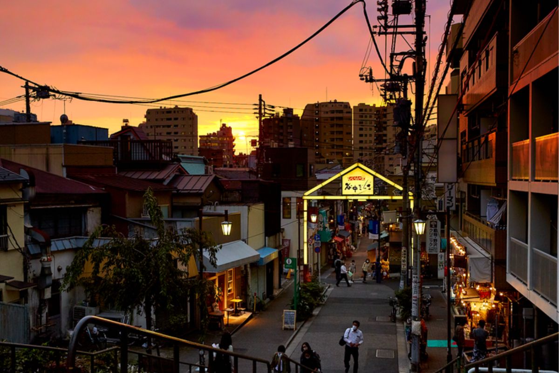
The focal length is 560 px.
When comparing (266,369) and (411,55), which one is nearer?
(266,369)

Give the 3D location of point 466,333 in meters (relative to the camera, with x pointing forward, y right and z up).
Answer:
(22.03, 7.37, -5.78)

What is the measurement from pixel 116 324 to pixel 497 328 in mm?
19268

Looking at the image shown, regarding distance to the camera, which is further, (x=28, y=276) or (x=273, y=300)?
(x=273, y=300)

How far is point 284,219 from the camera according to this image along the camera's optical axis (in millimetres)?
45969

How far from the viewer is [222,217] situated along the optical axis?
2833 cm

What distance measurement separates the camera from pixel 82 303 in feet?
69.4

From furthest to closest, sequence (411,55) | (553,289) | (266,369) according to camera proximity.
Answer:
(411,55), (266,369), (553,289)

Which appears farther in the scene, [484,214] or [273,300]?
[273,300]

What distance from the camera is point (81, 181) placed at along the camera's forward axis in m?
25.2

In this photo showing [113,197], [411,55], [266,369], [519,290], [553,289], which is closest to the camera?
[553,289]

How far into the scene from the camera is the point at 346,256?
59750 millimetres

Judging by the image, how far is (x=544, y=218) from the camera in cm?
1463

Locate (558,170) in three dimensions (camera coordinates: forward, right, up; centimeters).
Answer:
(1208, 602, 35)

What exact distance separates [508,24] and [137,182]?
18.0 metres

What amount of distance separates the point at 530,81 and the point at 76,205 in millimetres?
16840

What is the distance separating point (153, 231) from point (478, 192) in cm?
1591

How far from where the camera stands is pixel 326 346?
74.9ft

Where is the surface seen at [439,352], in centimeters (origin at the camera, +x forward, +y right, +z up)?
(2145, 613, -634)

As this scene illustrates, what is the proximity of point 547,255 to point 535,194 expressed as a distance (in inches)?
76.3

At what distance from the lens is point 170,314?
18.3 metres

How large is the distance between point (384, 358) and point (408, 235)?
9.76 m

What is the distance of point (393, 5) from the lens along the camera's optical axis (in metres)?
24.9
